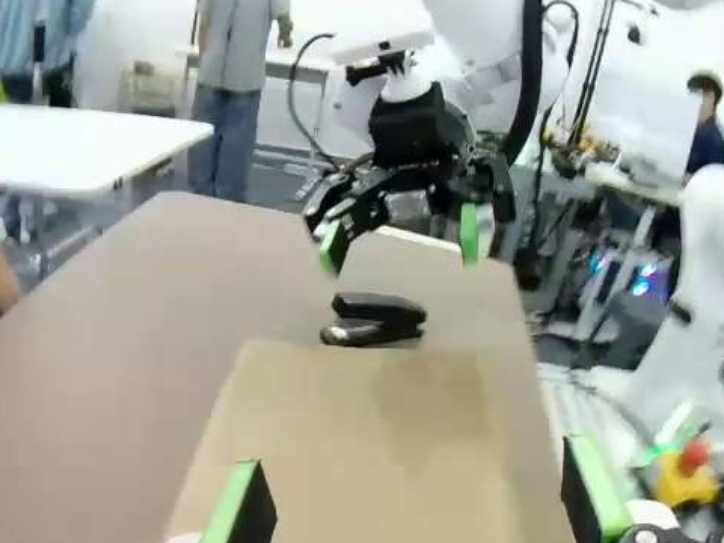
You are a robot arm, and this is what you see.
Report the depth value at the spot at (337, 457). Report lengths in centimetres. Just the number. -> 31.7
Report the depth value at the spot at (267, 439). Report lengths in centimetres. Just the number. -> 32.5
Report the depth value at the spot at (681, 21). Report lengths in centimetres. Just the number. -> 256.8
Report the depth value at the spot at (492, 272). Report lengths in centimetres. Just the number. -> 84.1
Report the depth value at the spot at (294, 326). Report lengths in centimetres. Just the number. -> 59.8
Report the depth value at the spot at (148, 388). Report lengths in centimetres. Just the number. -> 46.2
How far away from the viewer does the spot at (263, 251) sit? Report lengths in centimetres. Just the number. -> 74.5
Please estimate how far the spot at (337, 457) lies from the spot at (492, 272). Report lengths in centimetres. Just the number. -> 58.0
